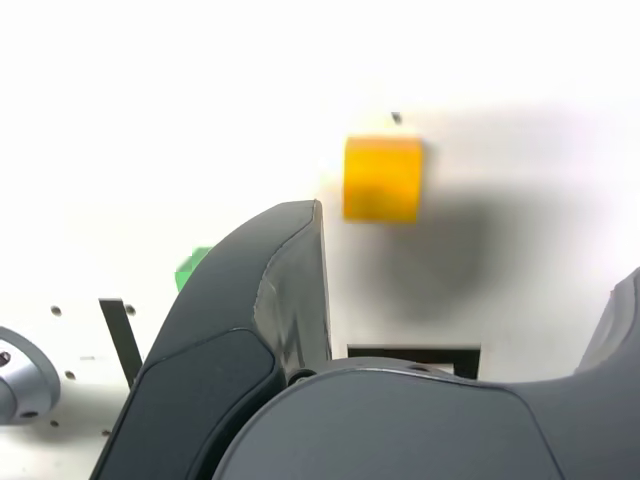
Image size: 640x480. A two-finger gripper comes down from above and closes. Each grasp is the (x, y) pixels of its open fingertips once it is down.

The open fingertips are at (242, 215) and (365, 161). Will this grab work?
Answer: No

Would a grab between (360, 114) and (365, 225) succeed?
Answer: Yes

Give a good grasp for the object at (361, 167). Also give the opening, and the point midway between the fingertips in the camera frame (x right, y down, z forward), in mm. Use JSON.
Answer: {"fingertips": [[325, 172], [431, 175]], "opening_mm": 61, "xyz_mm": [36, -39, 230]}

